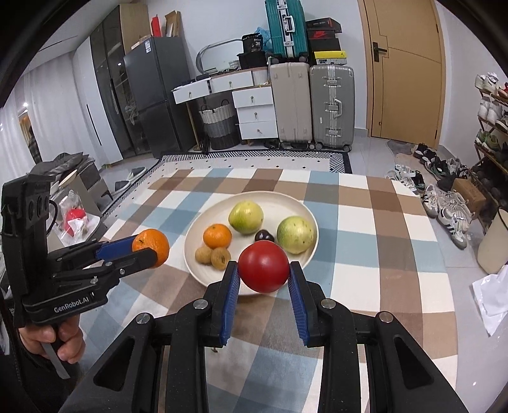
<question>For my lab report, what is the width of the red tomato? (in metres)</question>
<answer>0.033</answer>
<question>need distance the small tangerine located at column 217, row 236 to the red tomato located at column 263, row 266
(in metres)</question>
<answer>0.193</answer>
